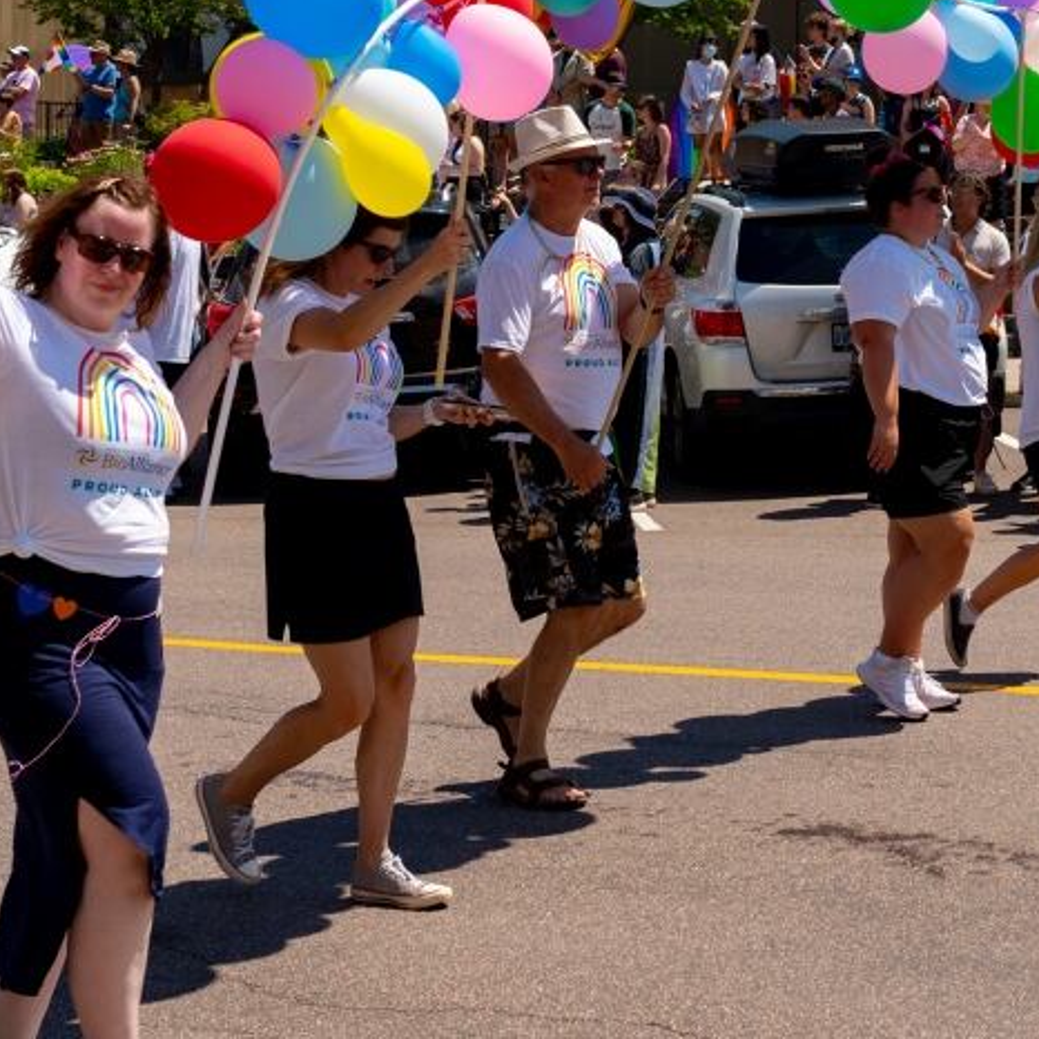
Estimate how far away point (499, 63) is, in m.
7.395
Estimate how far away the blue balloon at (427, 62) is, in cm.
714.1
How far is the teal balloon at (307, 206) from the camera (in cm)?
665.2
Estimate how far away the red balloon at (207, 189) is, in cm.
621.5
